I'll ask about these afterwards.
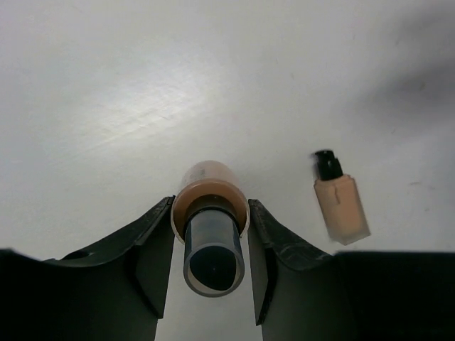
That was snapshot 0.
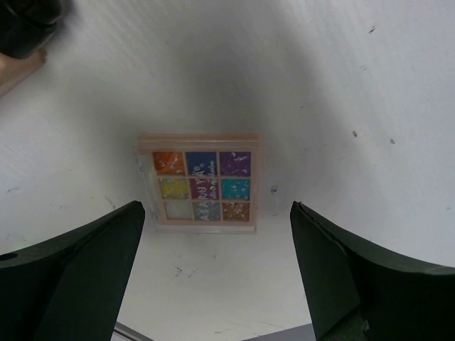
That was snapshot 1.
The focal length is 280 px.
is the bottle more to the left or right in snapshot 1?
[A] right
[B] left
[B] left
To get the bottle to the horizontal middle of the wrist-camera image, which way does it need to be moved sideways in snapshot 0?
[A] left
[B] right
[A] left
